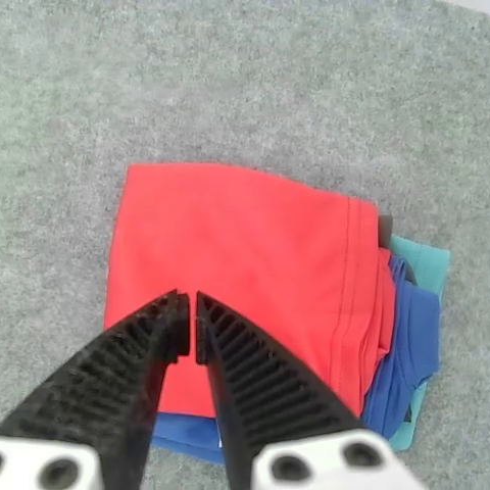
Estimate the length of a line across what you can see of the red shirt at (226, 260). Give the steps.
True size ≈ 17.3 cm
Opposite edges: (117, 222), (392, 318)
Size in the image = √((392 − 117)² + (318 − 222)²) = 291 px
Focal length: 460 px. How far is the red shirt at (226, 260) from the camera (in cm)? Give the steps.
Depth = focal length × true size ÷ size in the image = 460 × 17.3 ÷ 291 = 27.3 cm
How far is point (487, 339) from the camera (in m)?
0.348
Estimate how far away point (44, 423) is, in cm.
8.3
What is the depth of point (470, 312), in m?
0.349
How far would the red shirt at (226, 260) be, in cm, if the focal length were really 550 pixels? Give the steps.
Depth = focal length × true size ÷ size in the image = 550 × 17.3 ÷ 291 = 32.7 cm
